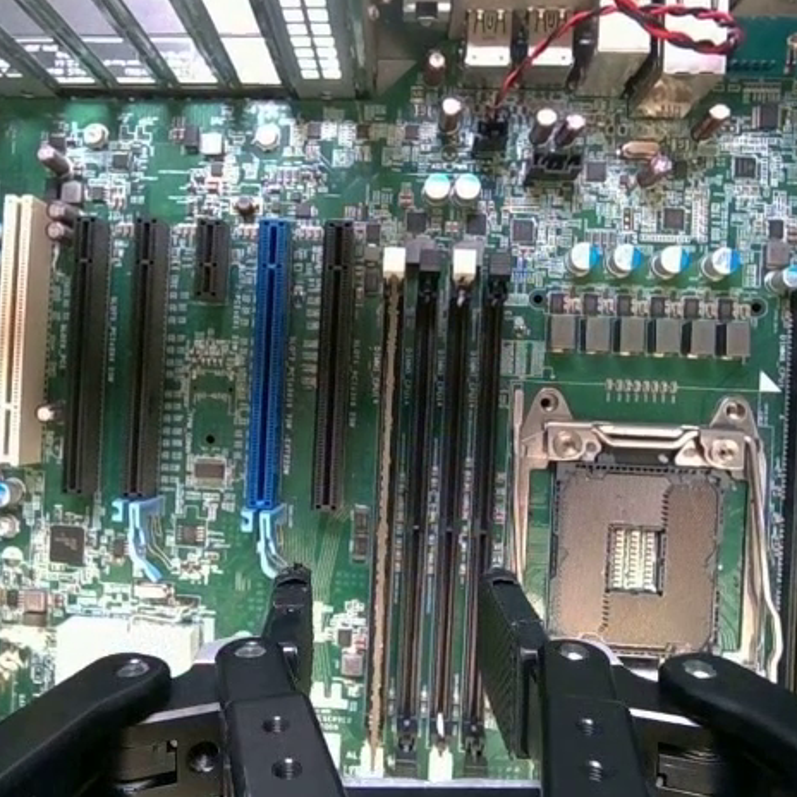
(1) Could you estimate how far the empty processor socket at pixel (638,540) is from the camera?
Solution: ~206 mm
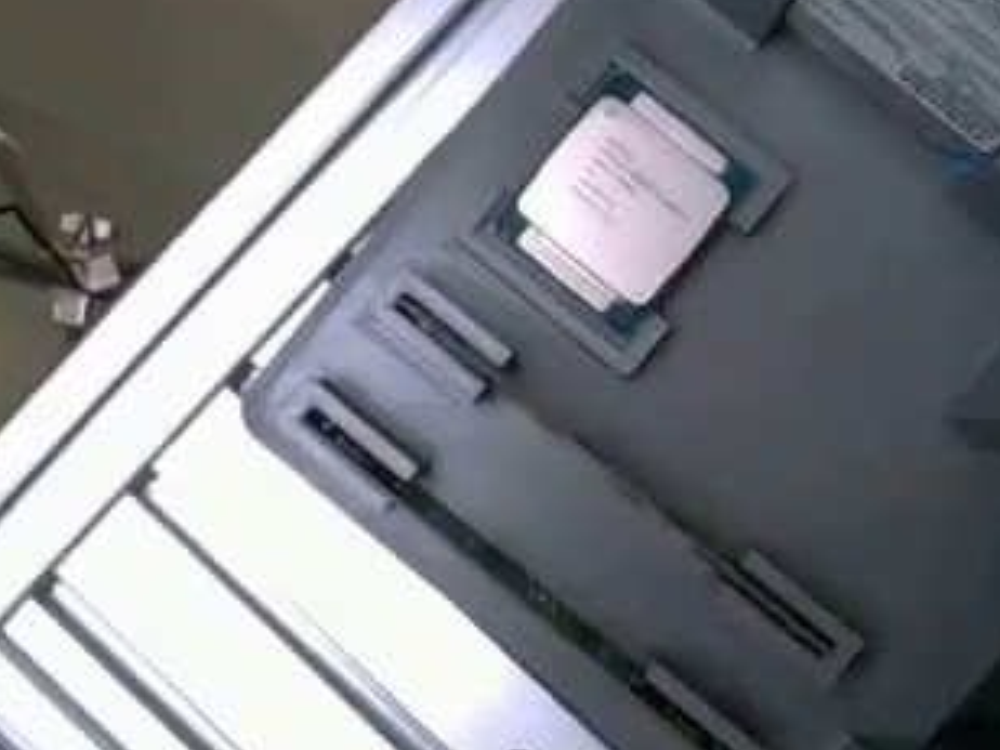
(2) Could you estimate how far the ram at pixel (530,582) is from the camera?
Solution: ~328 mm
